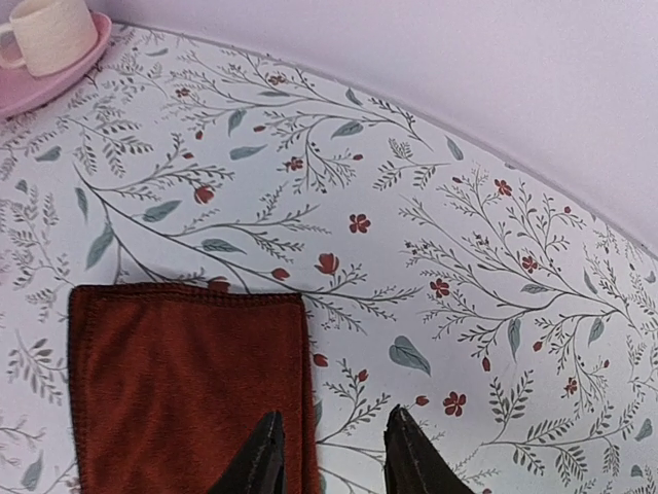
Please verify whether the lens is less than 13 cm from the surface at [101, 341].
Nope

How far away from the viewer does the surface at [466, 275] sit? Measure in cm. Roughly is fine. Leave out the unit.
24

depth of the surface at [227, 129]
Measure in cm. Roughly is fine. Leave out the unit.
28

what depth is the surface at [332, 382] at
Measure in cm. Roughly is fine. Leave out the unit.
20

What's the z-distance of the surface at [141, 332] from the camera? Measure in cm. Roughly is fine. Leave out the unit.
19

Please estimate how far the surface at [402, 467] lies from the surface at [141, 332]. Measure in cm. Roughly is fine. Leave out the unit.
17

